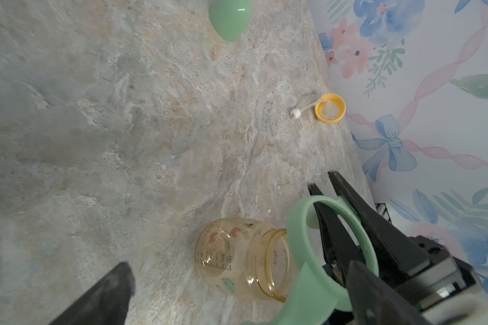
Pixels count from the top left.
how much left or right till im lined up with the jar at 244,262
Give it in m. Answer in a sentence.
The lateral move that lines the hand up with the jar at 244,262 is 0.003 metres right.
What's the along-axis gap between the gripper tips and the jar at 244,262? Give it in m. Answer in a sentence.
The remaining forward travel before the fingers are even with the jar at 244,262 is 0.064 metres.
